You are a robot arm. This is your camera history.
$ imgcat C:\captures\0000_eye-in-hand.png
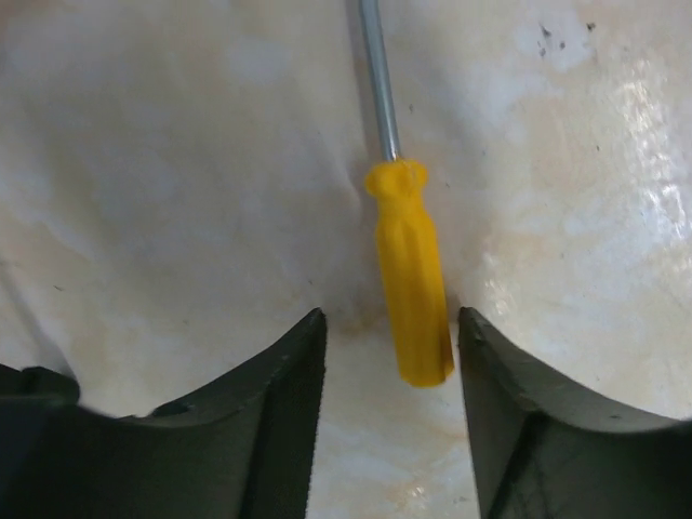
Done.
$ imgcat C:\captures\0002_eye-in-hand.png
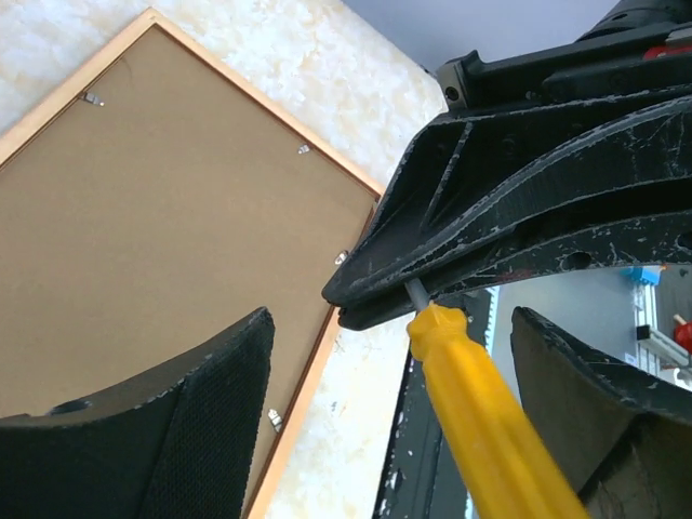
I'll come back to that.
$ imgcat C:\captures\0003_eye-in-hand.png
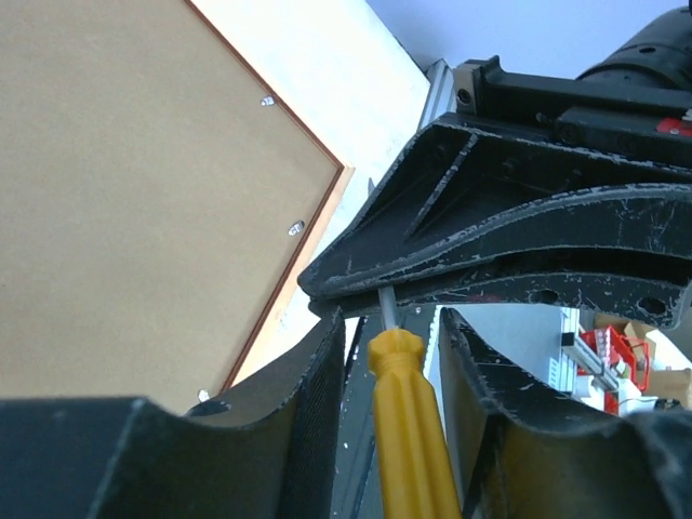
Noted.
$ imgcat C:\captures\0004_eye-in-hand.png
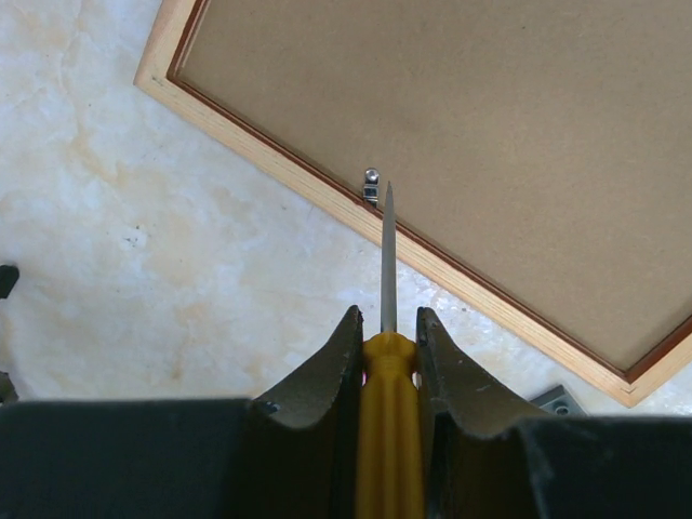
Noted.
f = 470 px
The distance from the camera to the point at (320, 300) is 12 inches.
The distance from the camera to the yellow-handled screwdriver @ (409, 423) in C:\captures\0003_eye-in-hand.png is 4 inches.
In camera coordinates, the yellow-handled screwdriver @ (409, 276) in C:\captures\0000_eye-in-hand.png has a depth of 5 inches.
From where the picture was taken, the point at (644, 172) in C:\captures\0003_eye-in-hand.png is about 5 inches away.
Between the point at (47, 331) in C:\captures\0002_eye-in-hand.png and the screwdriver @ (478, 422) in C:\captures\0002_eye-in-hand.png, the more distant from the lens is the point at (47, 331) in C:\captures\0002_eye-in-hand.png.
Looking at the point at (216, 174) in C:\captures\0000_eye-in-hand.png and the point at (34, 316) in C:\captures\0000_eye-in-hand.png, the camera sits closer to the point at (216, 174) in C:\captures\0000_eye-in-hand.png.
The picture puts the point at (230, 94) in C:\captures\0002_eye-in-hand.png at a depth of 21 inches.
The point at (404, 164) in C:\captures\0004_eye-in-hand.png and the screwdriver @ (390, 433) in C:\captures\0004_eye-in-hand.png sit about 7 inches from each other.
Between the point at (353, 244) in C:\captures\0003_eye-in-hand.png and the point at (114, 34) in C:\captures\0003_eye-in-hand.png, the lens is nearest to the point at (353, 244) in C:\captures\0003_eye-in-hand.png.
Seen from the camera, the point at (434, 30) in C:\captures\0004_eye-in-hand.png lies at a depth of 9 inches.
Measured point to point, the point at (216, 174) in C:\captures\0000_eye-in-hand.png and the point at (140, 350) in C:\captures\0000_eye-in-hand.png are 3 inches apart.
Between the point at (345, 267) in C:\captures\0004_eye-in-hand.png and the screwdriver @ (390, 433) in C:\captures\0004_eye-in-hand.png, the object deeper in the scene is the point at (345, 267) in C:\captures\0004_eye-in-hand.png.
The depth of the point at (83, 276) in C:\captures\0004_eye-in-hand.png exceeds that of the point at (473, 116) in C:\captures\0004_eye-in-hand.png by 4 inches.
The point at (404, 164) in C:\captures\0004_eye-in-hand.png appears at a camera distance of 10 inches.
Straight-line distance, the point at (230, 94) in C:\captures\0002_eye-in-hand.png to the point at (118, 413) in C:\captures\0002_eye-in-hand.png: 20 inches.
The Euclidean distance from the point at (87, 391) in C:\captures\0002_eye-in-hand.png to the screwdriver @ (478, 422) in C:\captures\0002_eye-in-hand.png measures 15 inches.
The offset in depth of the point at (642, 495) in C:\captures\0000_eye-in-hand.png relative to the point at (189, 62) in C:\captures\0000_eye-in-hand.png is -4 inches.
